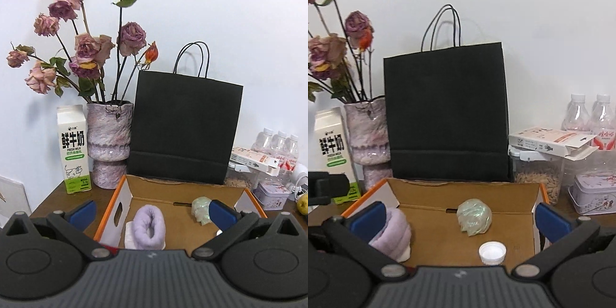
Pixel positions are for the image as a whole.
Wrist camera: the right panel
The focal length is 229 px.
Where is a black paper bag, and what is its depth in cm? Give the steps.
Location: (447, 112)
Endpoints: (441, 49), (453, 181)
Size in the image = sqrt((453 - 441)**2 + (181 - 49)**2) = 133 px
True size ~ 26.2 cm
Depth = focal length * true size / size in the image = 229 * 26.2 / 133 = 45.1 cm
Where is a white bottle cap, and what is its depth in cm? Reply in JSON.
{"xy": [492, 253], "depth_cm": 31.1}
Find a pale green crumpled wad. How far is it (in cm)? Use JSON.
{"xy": [475, 216], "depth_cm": 36.1}
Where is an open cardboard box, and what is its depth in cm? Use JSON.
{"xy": [522, 231], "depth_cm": 38.1}
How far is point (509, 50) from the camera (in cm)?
46.5
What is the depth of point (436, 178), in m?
0.47
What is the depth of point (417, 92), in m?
0.43
